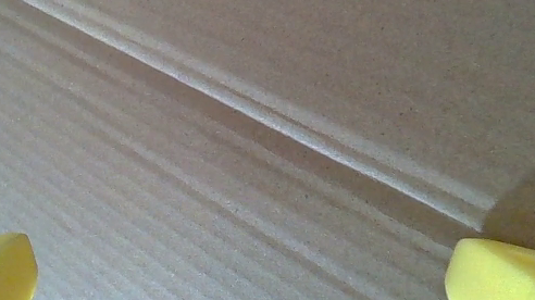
From fingertips to the cardboard at <244, 111>, what's the distance? 37 millimeters, roughly.
